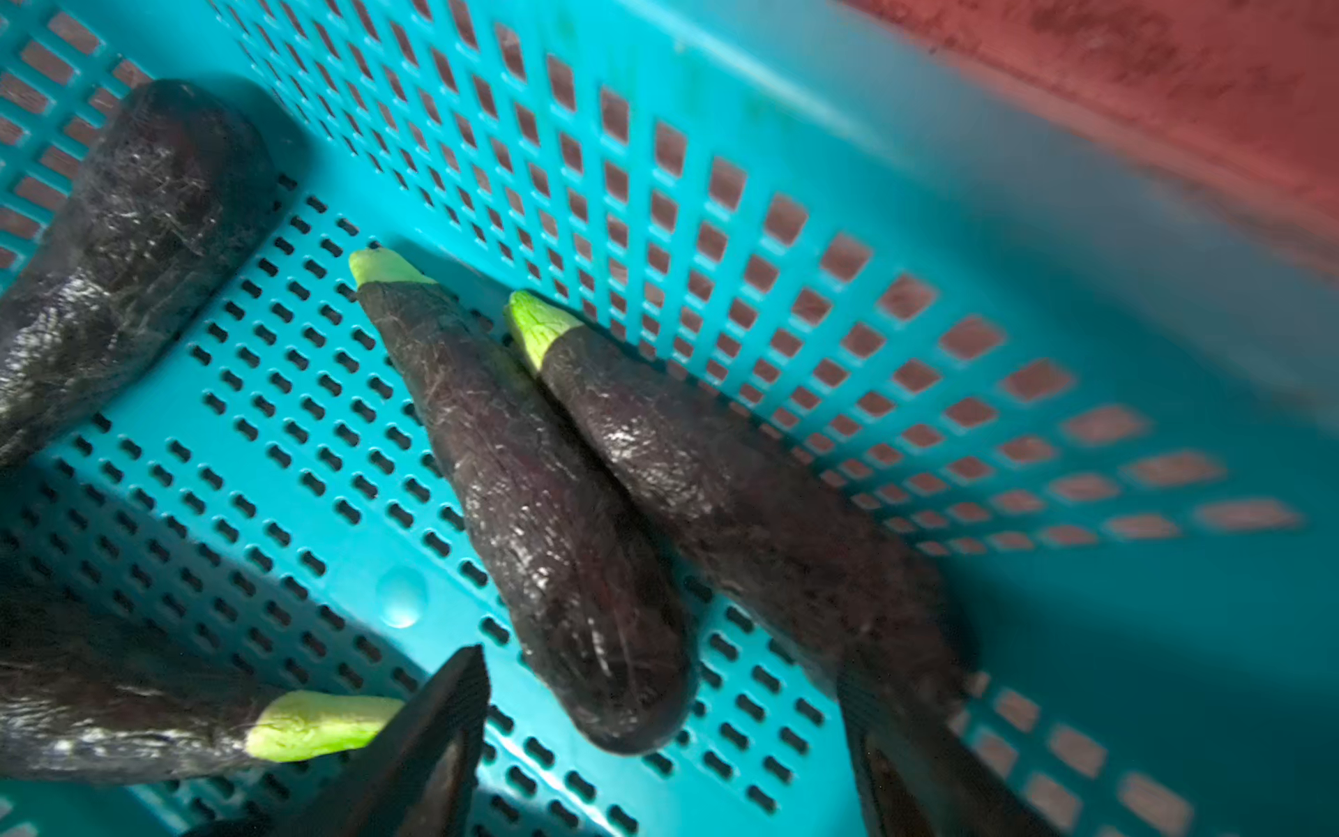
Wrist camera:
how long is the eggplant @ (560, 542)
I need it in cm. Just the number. 13.6
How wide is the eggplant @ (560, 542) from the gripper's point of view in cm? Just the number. 3.7
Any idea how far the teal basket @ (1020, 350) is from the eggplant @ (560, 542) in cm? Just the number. 10.1
